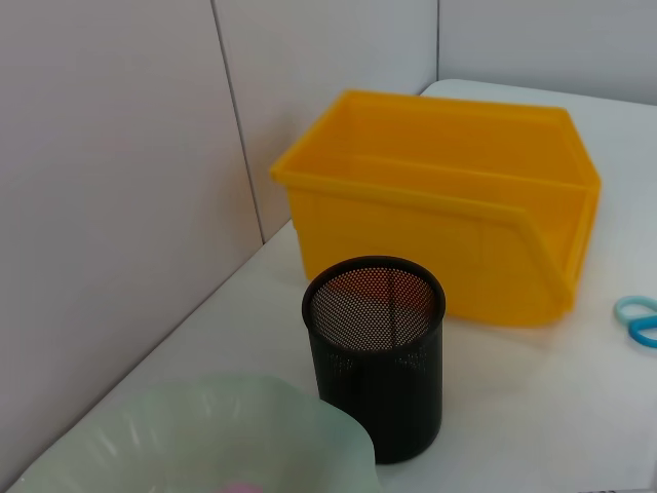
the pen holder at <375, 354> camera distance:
13.0 inches.
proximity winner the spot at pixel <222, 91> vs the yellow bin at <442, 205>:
The yellow bin at <442, 205>.
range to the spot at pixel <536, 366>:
17.4 inches.
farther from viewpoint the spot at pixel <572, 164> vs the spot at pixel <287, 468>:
The spot at pixel <572, 164>.
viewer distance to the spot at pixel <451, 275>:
17.8 inches.
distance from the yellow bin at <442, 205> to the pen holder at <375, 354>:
4.9 inches.
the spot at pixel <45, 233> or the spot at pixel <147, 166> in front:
The spot at pixel <45, 233>.
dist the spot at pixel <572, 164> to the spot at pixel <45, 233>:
15.0 inches.
